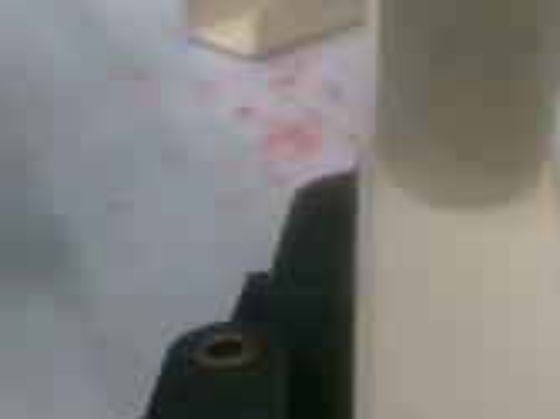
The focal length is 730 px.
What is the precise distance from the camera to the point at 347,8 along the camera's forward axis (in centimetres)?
26.4

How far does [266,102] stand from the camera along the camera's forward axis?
0.802ft

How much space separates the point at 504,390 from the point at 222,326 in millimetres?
30

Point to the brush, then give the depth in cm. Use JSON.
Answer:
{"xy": [484, 316], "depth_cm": 7.9}

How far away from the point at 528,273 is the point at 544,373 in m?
0.01

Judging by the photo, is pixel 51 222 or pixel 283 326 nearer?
pixel 283 326

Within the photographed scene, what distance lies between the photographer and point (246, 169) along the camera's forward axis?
224 millimetres

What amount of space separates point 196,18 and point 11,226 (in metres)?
0.10

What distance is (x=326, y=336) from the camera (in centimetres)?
7.9

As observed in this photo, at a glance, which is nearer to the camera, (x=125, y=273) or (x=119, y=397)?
(x=119, y=397)

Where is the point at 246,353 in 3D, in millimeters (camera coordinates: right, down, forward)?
(-3, 14, 73)

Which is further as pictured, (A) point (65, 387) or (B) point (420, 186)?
(A) point (65, 387)

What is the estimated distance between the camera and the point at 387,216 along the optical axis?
0.301 feet

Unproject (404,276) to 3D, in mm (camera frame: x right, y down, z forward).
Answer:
(15, 8, 85)

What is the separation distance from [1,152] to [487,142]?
0.18 m

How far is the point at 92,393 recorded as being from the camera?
17.8 centimetres

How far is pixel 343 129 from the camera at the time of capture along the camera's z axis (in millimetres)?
233

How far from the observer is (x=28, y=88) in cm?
25.9
